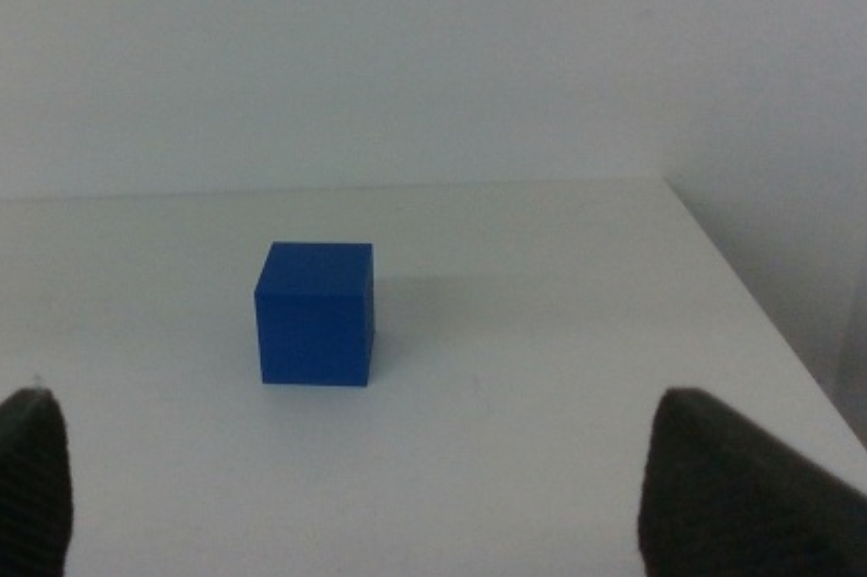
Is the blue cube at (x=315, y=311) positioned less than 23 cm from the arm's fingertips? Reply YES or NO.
NO
